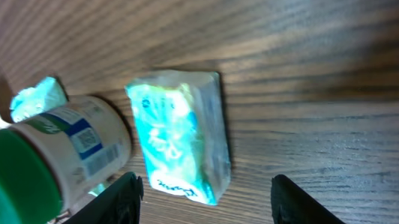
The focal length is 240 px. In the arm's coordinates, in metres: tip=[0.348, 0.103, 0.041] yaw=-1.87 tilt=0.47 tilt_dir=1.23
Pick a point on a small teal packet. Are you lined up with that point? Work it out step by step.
Small teal packet: at (180, 139)
Spot straight below the gripper: (252, 127)
Gap right in the image ≈ -0.028 m
Gap up in the image ≈ 0.000 m
Image right, in the arm's axes = (cos(yaw), sin(yaw)) = (cos(-1.87), sin(-1.87)) = (-0.295, -0.956)
Image up, in the arm's axes = (-sin(yaw), cos(yaw)) = (0.956, -0.295)
Move = gap right · image right + gap up · image up = -0.028 · (-0.295, -0.956) + 0.000 · (0.956, -0.295) = (0.008, 0.027) m
Goal = tip + move = (0.348, 0.103) + (0.008, 0.027) = (0.356, 0.130) m
Distance to move = √(0.008² + 0.027²) = 0.028 m
Lined up (within 0.02 m)? 0.028 ≥ 0.02, so no
